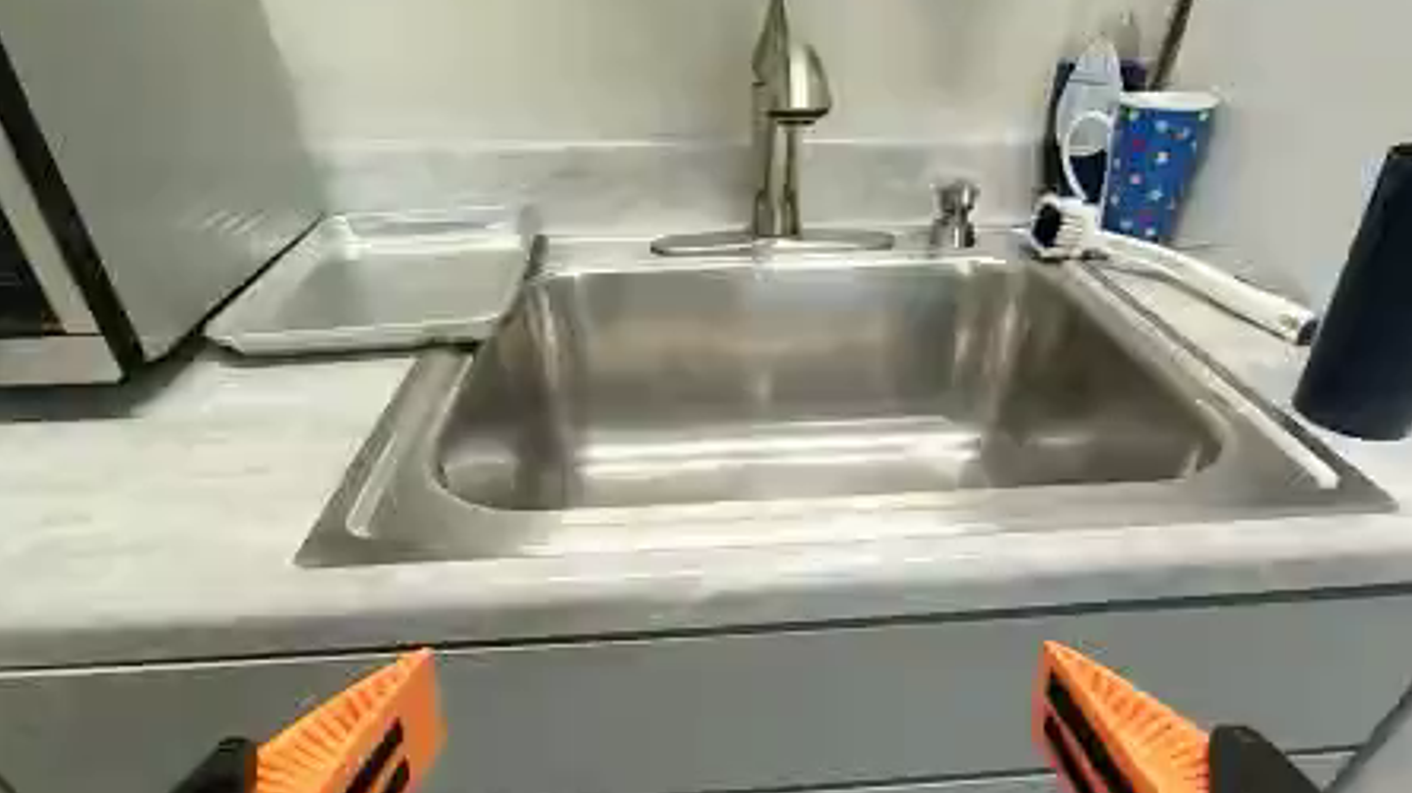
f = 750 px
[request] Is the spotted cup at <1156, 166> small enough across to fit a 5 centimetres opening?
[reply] Nope
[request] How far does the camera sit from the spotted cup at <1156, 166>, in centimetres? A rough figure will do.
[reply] About 70 centimetres.
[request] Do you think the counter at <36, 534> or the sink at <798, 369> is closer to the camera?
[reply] The closer one is the counter.
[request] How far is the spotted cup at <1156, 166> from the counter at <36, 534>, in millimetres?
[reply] My estimate is 909 millimetres.
